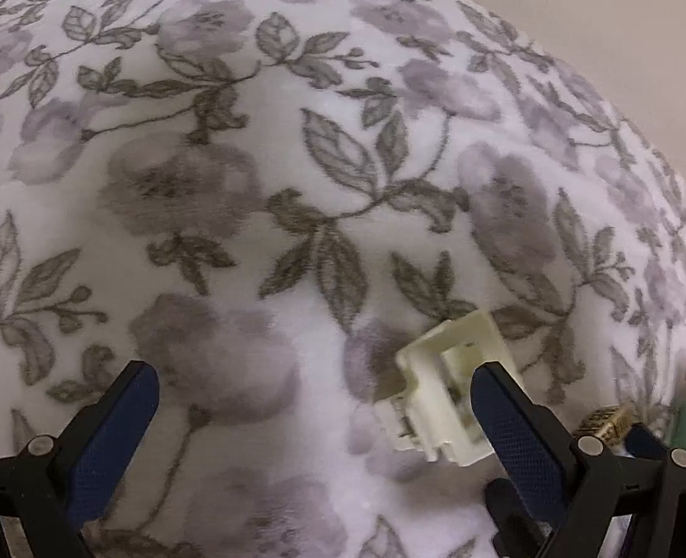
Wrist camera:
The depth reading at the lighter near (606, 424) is 13.9 centimeters.
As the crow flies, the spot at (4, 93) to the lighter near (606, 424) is 37.5 centimeters.
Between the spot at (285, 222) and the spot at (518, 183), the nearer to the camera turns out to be the spot at (285, 222).
